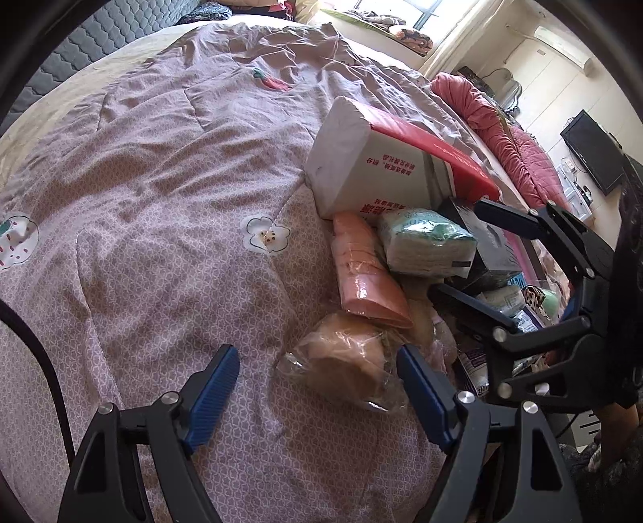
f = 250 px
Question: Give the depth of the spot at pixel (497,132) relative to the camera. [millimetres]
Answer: Roughly 711 mm from the viewpoint.

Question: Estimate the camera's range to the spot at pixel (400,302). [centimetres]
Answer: 12.5 cm.

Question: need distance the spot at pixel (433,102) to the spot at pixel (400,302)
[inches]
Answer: The distance is about 28.4 in.

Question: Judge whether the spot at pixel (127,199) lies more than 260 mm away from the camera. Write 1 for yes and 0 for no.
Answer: 0

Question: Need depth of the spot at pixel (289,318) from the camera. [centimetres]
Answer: The camera is 13.7 cm from the spot at pixel (289,318).

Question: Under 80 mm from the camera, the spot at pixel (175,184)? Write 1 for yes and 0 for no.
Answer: 0

